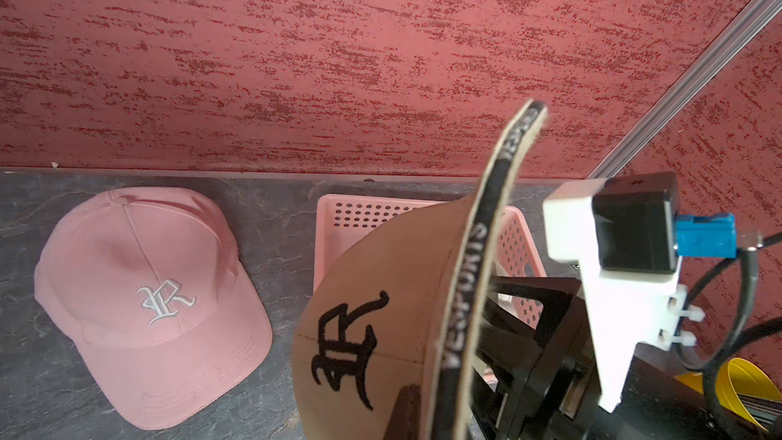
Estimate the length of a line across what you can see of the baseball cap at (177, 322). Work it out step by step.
Actual size ≈ 23.7 cm
Endpoints: (89, 200), (226, 391)
Size in pixels = √((226 - 89)² + (391 - 200)²) = 235 px
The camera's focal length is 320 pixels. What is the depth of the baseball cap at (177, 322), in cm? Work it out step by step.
Distance from the camera = focal length · actual size / size in pixels = 320 · 23.7 / 235 = 32.3 cm
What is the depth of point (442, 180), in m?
0.68
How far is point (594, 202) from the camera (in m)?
0.12
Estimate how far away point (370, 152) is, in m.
0.60
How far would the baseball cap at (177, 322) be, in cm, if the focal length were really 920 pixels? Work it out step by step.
Distance from the camera = focal length · actual size / size in pixels = 920 · 23.7 / 235 = 92.8 cm
